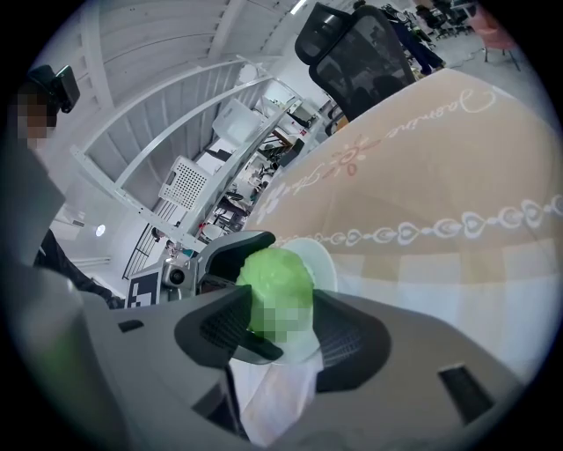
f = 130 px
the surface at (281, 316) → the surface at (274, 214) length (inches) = 11
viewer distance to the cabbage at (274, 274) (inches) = 4
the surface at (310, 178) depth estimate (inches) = 11
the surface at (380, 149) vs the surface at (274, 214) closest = surface at (380, 149)
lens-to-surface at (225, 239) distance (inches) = 6
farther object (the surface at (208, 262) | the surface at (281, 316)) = surface at (208, 262)
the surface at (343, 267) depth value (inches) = 5
